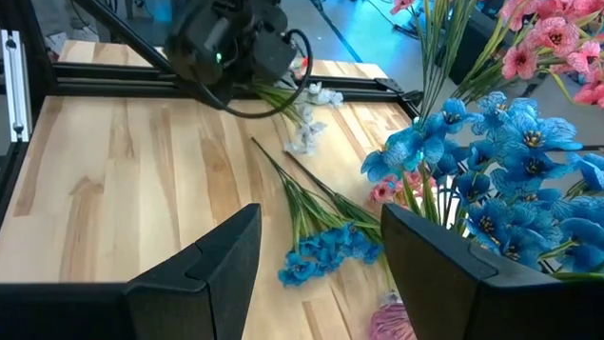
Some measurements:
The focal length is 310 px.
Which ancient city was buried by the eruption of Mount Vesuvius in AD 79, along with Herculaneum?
Pompeii
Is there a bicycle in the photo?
No, there isn't.
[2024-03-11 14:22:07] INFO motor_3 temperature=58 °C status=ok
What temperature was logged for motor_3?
58 °C
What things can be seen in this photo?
Blue, pink and white flowers with green stems, a wooden tabletop, a black frame, a dark device with a cable, and black gripper fingers.
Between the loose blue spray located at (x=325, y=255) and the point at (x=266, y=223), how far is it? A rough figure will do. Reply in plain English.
The real-world distance between the point at (x=266, y=223) and the loose blue spray located at (x=325, y=255) is approximately 0.10 metres.
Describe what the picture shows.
A gripper's black fingers point toward a wooden table where blue flowers are lying, with more blue and pink flowers standing at the right and a dark robotic device with a cable at the top.
